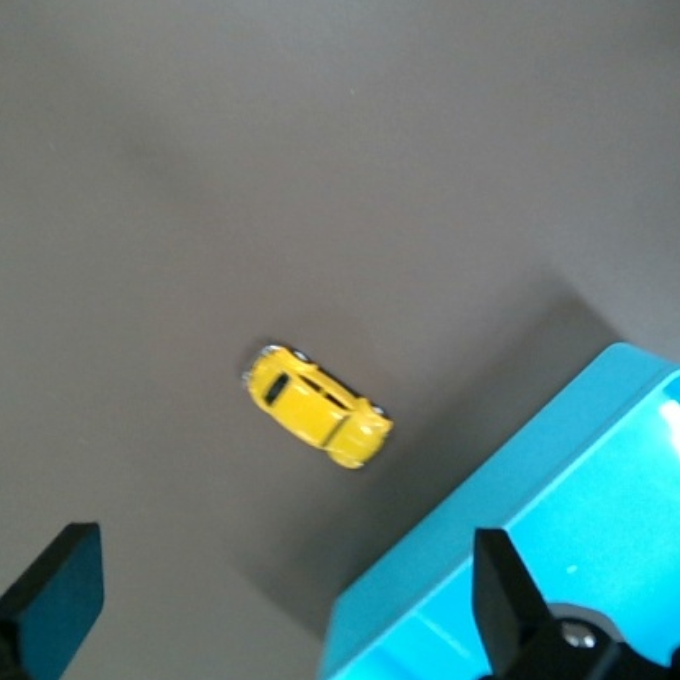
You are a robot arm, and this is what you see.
fingers to the car forward along the tool axis	0.27 m
